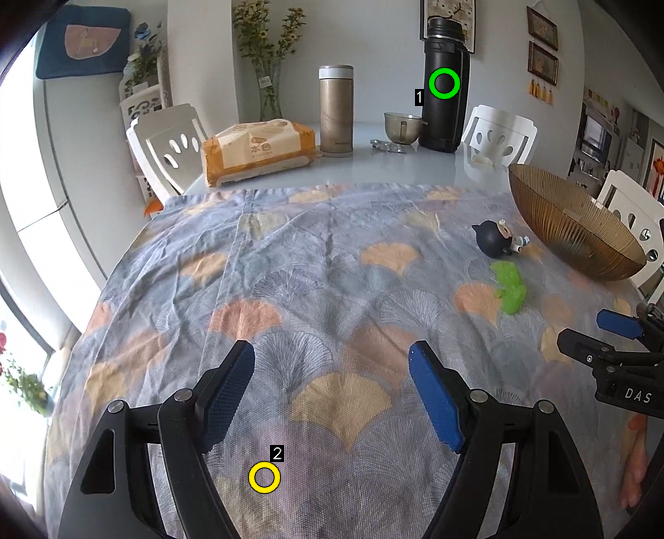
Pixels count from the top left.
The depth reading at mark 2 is 10 centimeters.
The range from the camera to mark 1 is 44 centimeters.
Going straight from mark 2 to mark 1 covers 74 centimeters.
